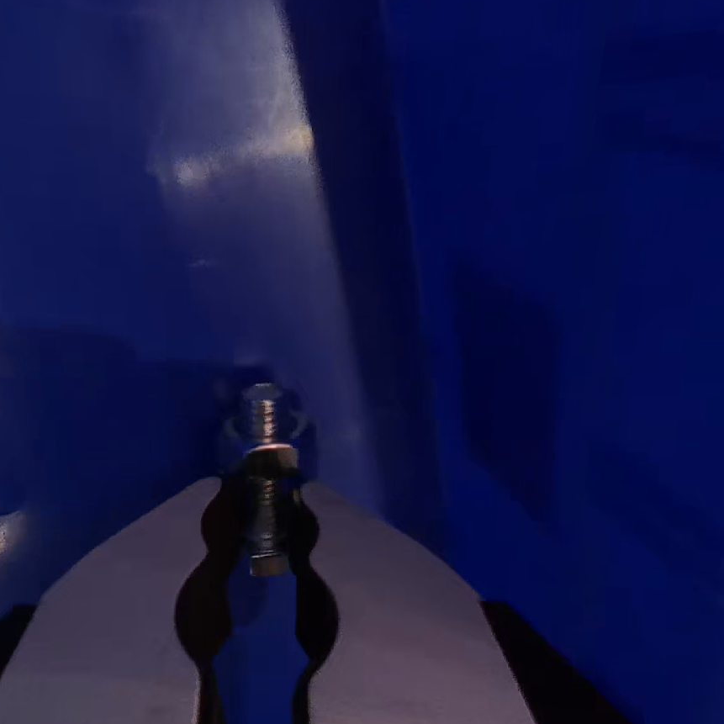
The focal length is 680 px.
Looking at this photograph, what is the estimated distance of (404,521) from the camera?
0.158m

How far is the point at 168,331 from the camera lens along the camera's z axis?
0.411 ft

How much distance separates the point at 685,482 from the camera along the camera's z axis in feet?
0.279

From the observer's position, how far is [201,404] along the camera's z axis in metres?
0.132

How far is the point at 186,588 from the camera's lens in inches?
3.52

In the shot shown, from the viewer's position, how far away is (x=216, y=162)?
11.8 cm

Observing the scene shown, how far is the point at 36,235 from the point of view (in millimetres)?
113

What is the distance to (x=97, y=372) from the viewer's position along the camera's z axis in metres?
0.124
